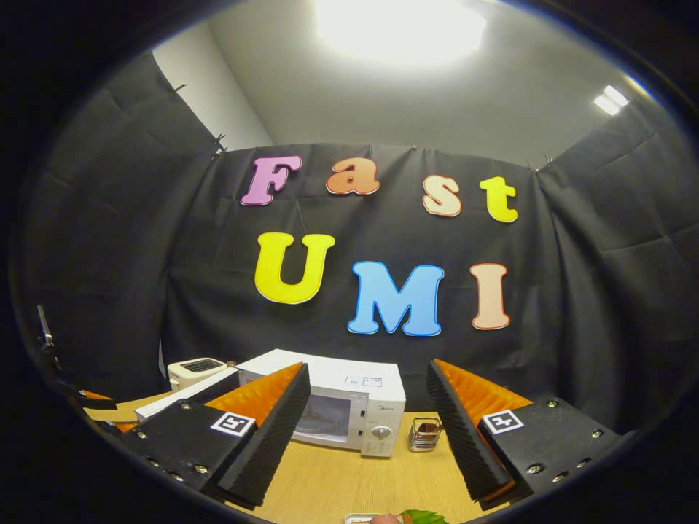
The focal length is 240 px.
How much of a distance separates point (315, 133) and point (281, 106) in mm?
534

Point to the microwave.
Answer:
(345,408)

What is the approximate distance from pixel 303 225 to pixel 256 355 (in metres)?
0.63

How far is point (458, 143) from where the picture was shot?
6.126 ft

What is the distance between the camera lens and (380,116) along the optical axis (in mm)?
1815

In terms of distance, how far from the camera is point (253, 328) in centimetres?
84.2

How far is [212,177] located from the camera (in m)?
1.02

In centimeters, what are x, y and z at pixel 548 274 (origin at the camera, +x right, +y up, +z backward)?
(83.6, -5.4, -72.3)

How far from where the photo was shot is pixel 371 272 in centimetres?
86.5

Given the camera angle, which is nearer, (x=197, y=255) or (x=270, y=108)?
(x=197, y=255)

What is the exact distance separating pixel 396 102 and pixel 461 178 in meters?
1.35

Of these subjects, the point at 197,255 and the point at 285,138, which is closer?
the point at 197,255

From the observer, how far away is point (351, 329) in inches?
31.99

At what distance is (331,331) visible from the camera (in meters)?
0.82

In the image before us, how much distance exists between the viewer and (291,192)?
1.00 metres

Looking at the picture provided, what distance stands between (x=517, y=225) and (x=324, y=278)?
890 mm

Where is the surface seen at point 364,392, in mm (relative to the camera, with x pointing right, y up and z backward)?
(27, -320, -433)

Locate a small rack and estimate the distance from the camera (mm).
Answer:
(423, 434), 426 mm

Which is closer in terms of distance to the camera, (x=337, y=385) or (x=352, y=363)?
(x=337, y=385)
